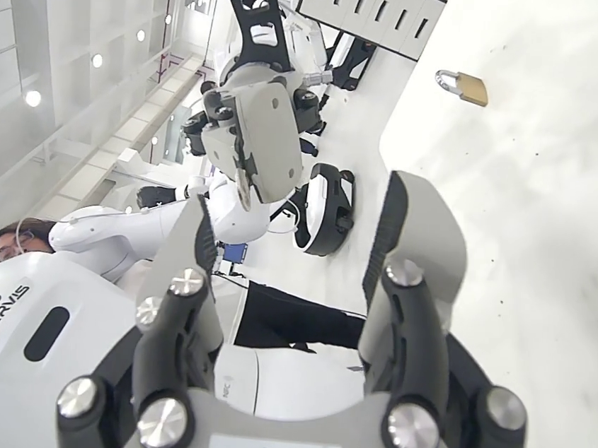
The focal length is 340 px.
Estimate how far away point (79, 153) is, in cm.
551.3
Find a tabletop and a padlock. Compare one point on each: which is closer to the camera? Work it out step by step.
Tabletop: pixel (596, 54), depth ≈ 26.9 cm
Padlock: pixel (463, 89), depth ≈ 39.4 cm
Comparison: 26.9 < 39.4
Answer: tabletop
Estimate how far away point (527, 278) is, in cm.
27.9
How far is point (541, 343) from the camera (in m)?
0.249
